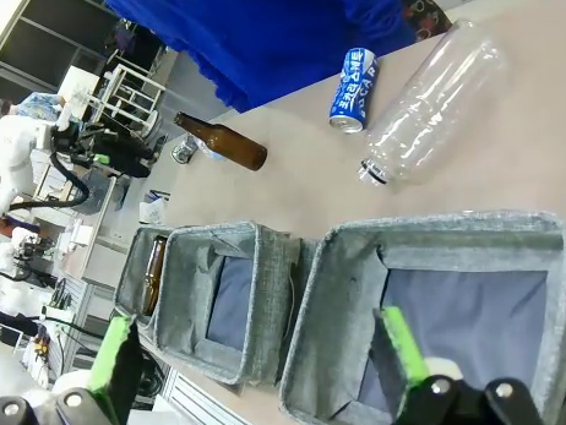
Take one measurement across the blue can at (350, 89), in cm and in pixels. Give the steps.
Physical size: about 4.4 cm
Opposite edges: (340, 86), (368, 94)
Size in the image = sqrt((368 - 340)^2 + (94 - 86)^2) = 29 px
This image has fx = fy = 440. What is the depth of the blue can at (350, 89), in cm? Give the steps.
Depth = focal length * physical size / size in the image = 440 * 4.4 / 29 = 66.8 cm
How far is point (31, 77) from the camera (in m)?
5.425
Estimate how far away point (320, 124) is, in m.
0.741
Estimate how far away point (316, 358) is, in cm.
47.5
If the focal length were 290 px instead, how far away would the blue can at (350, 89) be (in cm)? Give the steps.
Depth = focal length * physical size / size in the image = 290 * 4.4 / 29 = 44.0 cm
